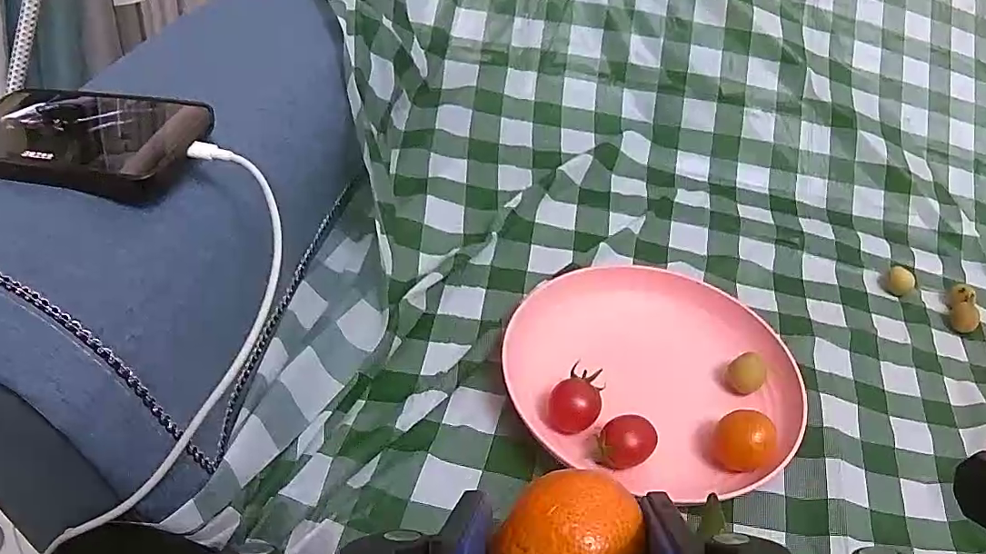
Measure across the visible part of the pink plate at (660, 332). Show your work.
Real span ≈ 20.1 cm
Edge pixels: (510, 320), (799, 443)
Apparent span = √((799 − 510)² + (443 − 320)²) = 314 px
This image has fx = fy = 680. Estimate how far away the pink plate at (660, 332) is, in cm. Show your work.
Depth = focal length × real span / apparent span = 680 × 20.1 / 314 = 43.5 cm
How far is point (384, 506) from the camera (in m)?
0.351
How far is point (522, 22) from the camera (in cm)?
63.0
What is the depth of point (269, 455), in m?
0.326
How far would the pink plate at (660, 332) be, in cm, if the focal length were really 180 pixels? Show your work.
Depth = focal length × real span / apparent span = 180 × 20.1 / 314 = 11.5 cm
